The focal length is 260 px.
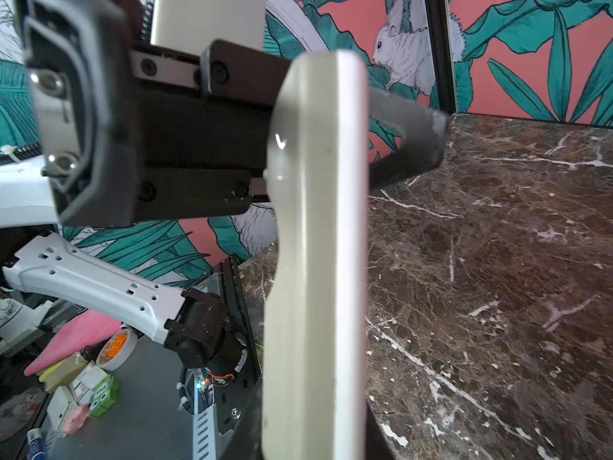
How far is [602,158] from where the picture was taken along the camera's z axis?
0.414 metres

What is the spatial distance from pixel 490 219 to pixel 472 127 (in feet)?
1.018

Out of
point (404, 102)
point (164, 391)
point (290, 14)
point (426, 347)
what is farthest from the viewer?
point (290, 14)

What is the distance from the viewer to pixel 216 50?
4.20 inches

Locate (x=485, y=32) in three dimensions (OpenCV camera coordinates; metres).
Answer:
(0.392, -0.404, 0.584)

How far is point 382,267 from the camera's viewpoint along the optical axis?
0.455 metres

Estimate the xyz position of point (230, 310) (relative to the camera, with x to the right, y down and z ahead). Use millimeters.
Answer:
(-166, 165, 558)

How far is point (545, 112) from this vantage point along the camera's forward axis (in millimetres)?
557

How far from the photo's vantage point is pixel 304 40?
1.887ft

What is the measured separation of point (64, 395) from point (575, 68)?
120.3 cm

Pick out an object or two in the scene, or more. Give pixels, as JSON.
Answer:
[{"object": "remote control", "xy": [317, 259]}]

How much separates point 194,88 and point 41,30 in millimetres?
51

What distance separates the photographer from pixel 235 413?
69 millimetres

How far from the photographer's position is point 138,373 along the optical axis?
1.772 feet

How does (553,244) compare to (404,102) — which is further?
(553,244)

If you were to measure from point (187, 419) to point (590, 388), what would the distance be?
51.7 centimetres

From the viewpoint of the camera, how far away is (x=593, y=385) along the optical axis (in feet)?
0.808

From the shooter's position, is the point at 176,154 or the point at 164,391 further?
the point at 164,391
